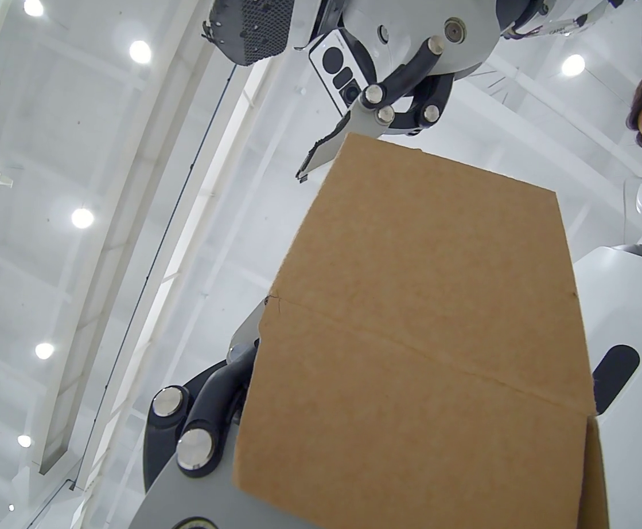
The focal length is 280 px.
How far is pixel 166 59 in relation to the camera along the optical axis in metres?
2.237

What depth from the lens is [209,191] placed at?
8.883 ft

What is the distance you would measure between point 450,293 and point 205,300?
11.319ft

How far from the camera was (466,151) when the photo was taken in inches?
118.56

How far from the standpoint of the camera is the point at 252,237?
3.065 m

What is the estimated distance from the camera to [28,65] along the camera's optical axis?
2.511m

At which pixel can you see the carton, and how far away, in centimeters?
(429, 323), 6.5 centimeters

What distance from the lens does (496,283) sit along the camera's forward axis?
7.0cm

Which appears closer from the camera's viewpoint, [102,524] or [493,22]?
[493,22]

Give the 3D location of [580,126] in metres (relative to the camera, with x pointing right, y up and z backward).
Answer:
(2.805, 1.493, -2.851)

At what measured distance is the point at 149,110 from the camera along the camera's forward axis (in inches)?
90.00

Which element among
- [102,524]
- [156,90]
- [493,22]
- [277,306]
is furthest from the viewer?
[102,524]

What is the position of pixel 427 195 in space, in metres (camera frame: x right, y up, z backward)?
(0.031, 0.020, -0.083)

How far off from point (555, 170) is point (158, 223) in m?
4.374

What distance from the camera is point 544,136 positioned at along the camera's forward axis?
2.885 meters

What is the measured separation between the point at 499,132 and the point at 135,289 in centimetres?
439.8

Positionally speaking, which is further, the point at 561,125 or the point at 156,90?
the point at 561,125

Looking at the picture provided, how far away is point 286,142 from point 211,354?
262.4 cm
